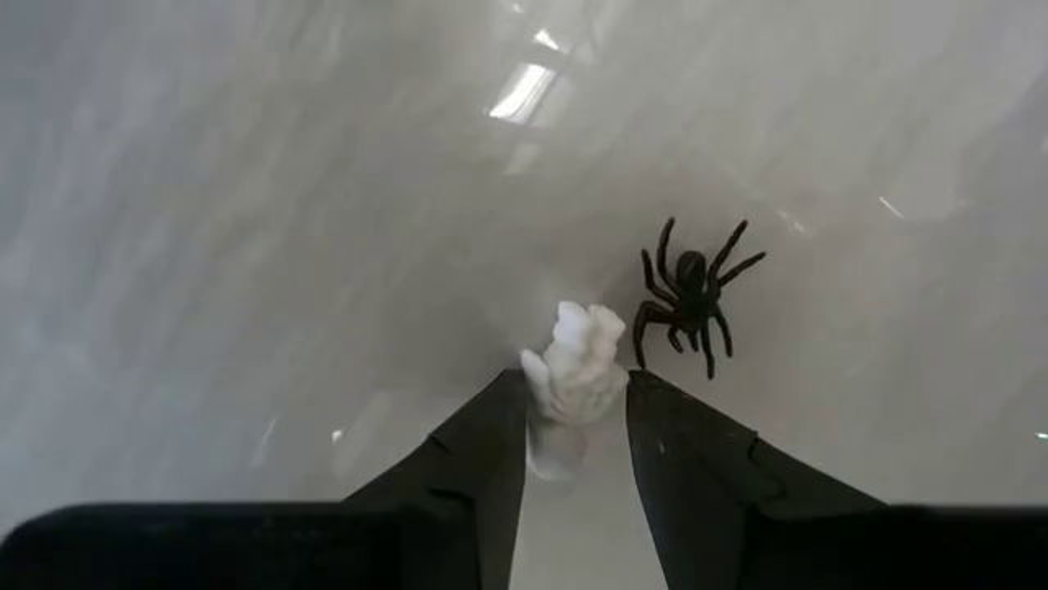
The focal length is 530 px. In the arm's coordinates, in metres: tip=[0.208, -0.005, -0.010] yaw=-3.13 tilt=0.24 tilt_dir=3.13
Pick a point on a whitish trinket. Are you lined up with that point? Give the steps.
Whitish trinket: at (573, 369)
Where the gripper would land: (577, 392)
Offset right in the image ≈ -0.003 m
Offset up in the image ≈ 0.009 m
Image right, in the arm's axes = (cos(yaw), sin(yaw)) = (cos(-3.13), sin(-3.13)) = (-1.000, -0.012)
Image up, in the arm's axes = (-sin(yaw), cos(yaw)) = (0.012, -1.000)
Move = offset right × image right + offset up × image up = -0.003 × (-1.000, -0.012) + 0.009 × (0.012, -1.000) = (0.003, -0.009) m
New position = tip + move = (0.208, -0.005) + (0.003, -0.009) = (0.211, -0.014) m
Length of the move = √(0.003² + (-0.009)²) = 0.009 m
Lined up (within 0.02 m)? 0.009 < 0.02, so yes
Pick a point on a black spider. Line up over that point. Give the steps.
Black spider: at (693, 292)
Where the gripper would land: (577, 392)
Offset right in the image ≈ 0.023 m
Offset up in the image ≈ 0.020 m
Image right, in the arm's axes = (cos(yaw), sin(yaw)) = (cos(-3.13), sin(-3.13)) = (-1.000, -0.012)
Image up, in the arm's axes = (-sin(yaw), cos(yaw)) = (0.012, -1.000)
Move = offset right × image right + offset up × image up = 0.023 × (-1.000, -0.012) + 0.020 × (0.012, -1.000) = (-0.023, -0.020) m
New position = tip + move = (0.208, -0.005) + (-0.023, -0.020) = (0.185, -0.025) m
Length of the move = √((-0.023)² + (-0.020)²) = 0.030 m
Lined up before moving (within 0.02 m)? 0.030 ≥ 0.02, so no
